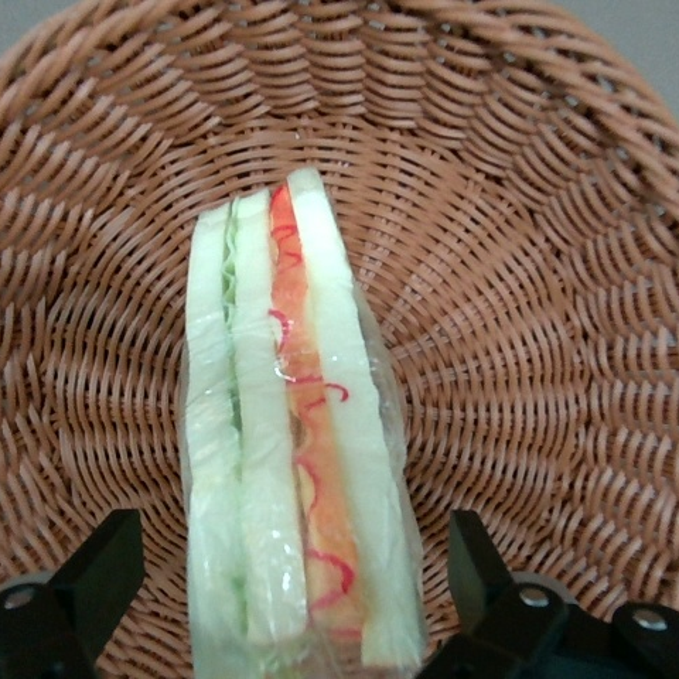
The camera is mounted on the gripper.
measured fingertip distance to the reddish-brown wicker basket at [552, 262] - 0.13m
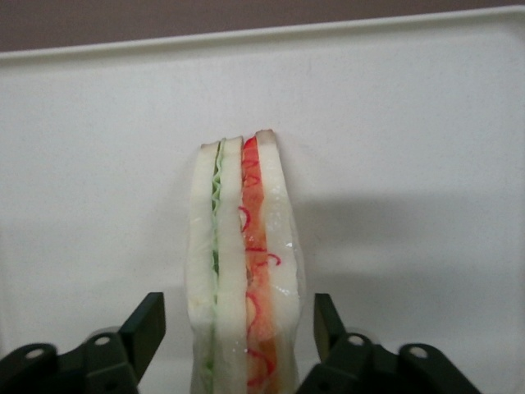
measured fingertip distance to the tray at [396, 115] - 0.14m
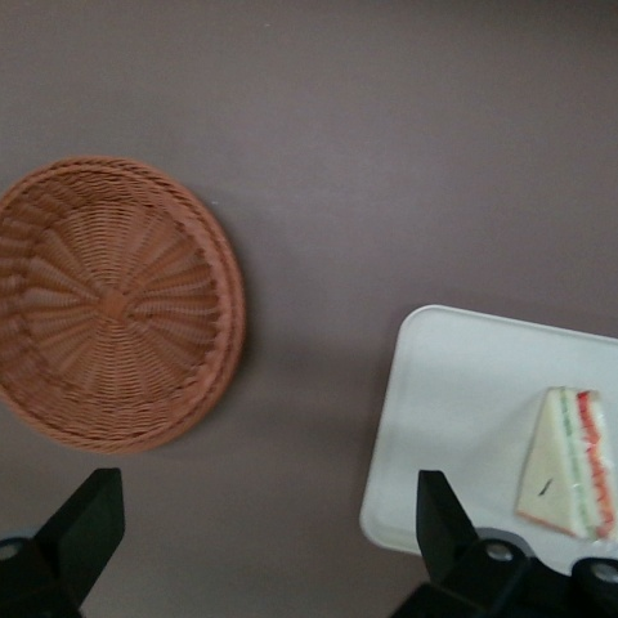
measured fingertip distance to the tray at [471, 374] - 0.39m
